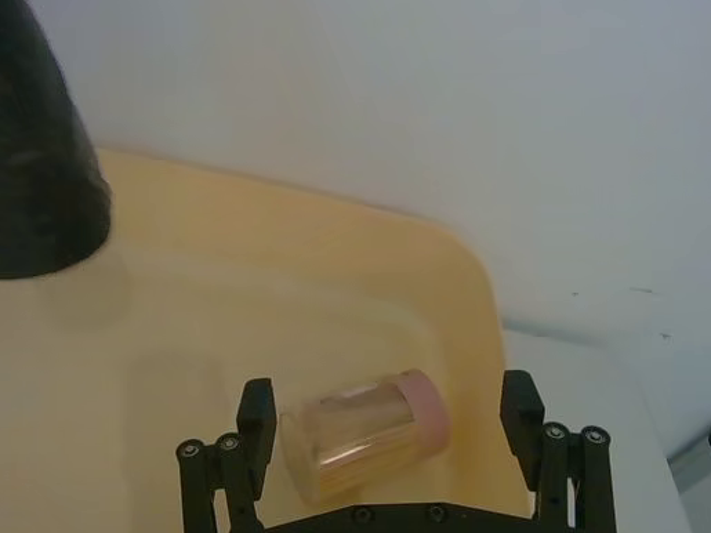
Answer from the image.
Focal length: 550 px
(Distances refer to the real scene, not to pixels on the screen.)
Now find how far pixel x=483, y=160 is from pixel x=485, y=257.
8.0 cm.
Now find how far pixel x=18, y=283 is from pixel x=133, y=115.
12.7 cm.
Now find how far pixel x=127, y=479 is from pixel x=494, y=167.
27.8 cm.
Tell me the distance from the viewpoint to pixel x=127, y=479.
27.4 cm.
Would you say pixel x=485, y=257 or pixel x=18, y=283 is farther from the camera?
Pixel x=485, y=257.
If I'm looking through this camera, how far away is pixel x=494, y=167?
34.9 cm.
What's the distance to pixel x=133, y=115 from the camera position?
34.1 cm.
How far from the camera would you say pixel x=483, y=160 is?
34.7 cm.
